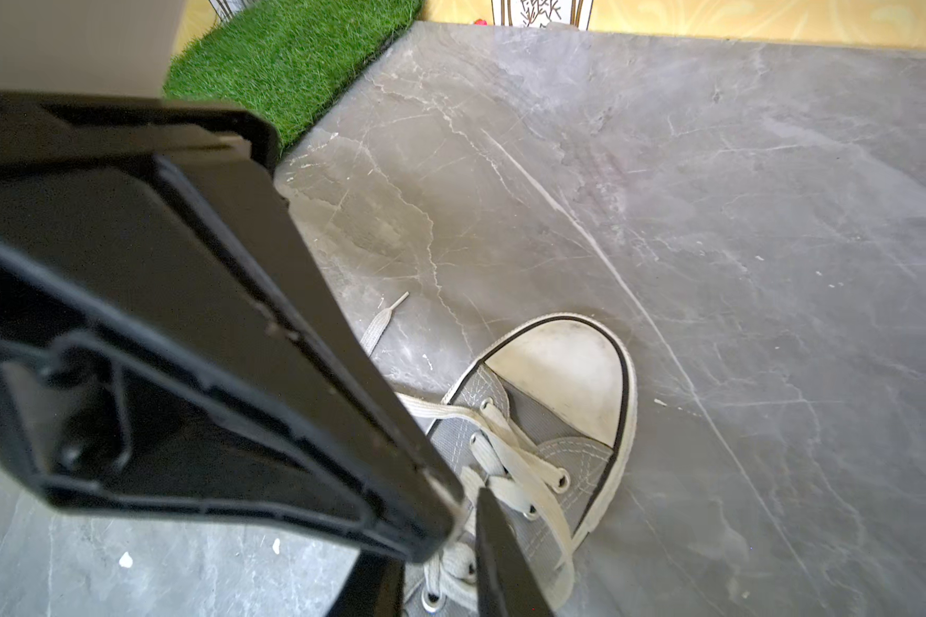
1. Report the distance the sneaker near (532,429) lies ahead of the fingertips along the gripper's heading. I need it in cm.
6.0 centimeters
2. With respect to the gripper, is the sneaker near (532,429) located on the left or on the right?
right
